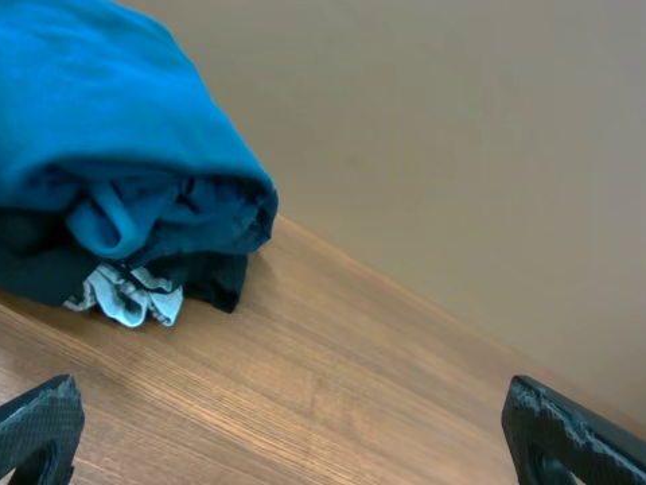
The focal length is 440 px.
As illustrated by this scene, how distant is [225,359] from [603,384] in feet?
2.157

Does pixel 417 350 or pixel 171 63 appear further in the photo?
pixel 417 350

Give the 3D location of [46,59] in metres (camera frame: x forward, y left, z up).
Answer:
(0.232, 0.154, 0.102)

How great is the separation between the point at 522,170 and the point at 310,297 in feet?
1.052

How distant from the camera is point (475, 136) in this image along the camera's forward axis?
55.8cm

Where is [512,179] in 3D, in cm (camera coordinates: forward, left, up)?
(57.9, -24.4, 8.1)

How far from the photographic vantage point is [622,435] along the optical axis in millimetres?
70

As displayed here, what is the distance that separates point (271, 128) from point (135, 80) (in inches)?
12.03

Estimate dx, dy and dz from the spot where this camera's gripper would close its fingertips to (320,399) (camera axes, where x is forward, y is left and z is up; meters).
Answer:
(0.275, -0.004, -0.099)

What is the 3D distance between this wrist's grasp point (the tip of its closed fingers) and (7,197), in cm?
19.5

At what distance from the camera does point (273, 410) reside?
1.083ft

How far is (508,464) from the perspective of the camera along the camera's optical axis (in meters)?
0.450

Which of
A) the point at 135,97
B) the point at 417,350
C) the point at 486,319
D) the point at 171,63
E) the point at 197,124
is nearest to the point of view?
the point at 135,97

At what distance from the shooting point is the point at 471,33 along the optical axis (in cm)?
50.5

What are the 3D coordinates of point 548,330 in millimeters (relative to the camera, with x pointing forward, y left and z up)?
(680, -341, -134)

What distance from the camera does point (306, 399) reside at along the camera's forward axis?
35.9 cm

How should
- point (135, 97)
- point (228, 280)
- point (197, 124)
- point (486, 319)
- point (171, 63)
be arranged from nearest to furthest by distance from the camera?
point (135, 97), point (197, 124), point (171, 63), point (228, 280), point (486, 319)

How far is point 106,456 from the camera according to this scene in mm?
235

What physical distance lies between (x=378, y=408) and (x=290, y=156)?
34.0 centimetres

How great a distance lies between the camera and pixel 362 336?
487 mm

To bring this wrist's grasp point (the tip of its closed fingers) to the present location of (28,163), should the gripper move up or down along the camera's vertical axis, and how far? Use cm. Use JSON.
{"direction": "up", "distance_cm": 7.0}

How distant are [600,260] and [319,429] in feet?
1.606

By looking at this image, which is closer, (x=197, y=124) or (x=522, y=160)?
(x=197, y=124)

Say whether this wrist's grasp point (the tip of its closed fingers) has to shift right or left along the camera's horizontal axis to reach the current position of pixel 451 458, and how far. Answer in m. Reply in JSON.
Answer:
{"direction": "right", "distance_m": 0.124}

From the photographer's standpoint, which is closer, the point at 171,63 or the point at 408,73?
the point at 171,63

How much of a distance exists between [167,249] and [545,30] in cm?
47.5

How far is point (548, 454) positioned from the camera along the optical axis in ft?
0.273
